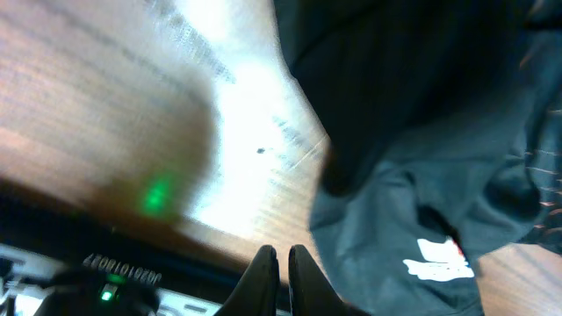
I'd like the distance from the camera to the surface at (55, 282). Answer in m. about 0.169 meters
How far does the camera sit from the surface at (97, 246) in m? about 0.176 meters
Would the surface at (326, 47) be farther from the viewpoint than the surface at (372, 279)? no
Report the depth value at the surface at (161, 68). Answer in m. about 0.114 meters
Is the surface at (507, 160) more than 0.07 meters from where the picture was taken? yes
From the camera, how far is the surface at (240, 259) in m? about 0.208 meters
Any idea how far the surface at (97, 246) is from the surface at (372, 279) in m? about 0.182 meters
